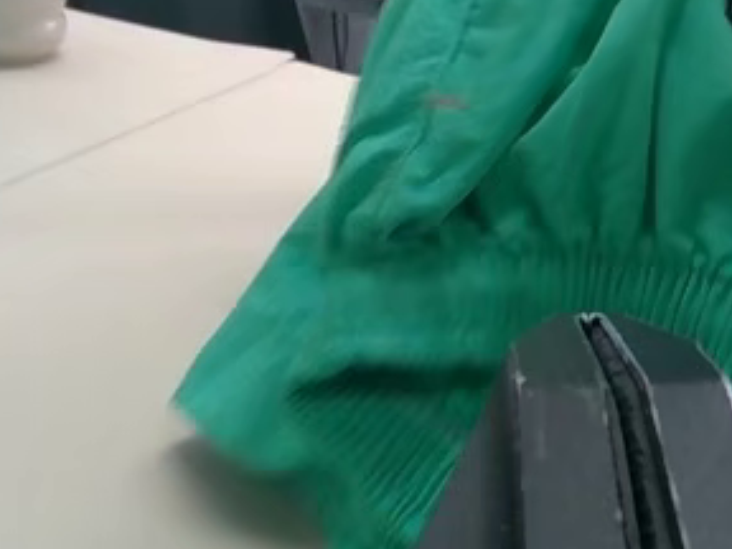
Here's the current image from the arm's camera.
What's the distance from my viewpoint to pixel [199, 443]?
Around 31.2 centimetres.

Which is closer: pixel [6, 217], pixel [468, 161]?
Pixel [468, 161], I think.

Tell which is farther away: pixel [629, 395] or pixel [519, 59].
Probably pixel [519, 59].

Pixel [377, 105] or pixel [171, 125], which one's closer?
That's pixel [377, 105].

